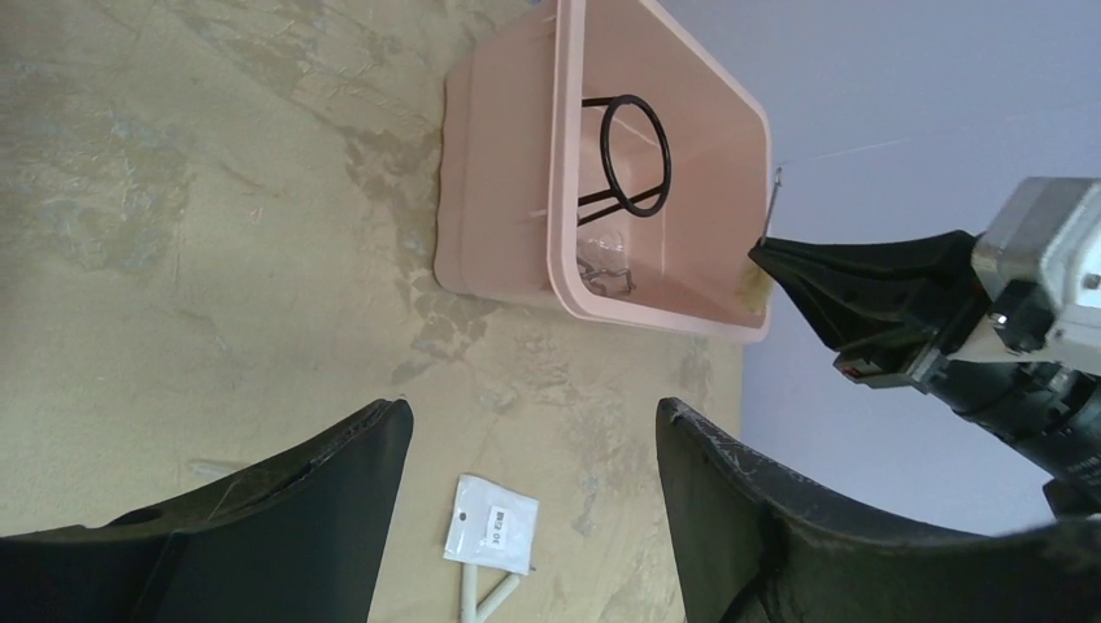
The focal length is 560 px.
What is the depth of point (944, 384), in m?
0.263
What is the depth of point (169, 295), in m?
0.277
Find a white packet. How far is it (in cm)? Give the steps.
Location: (491, 535)
Endpoints: (485, 566), (501, 487)
Size in pixels = sqrt((501 - 485)**2 + (566 - 487)**2) = 81 px
Actual size ~ 5.8 cm
Depth = focal length * actual size / size in pixels = 560 * 5.8 / 81 = 40.1 cm
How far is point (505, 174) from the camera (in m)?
0.335
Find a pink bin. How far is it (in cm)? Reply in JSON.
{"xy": [601, 48], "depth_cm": 39.9}
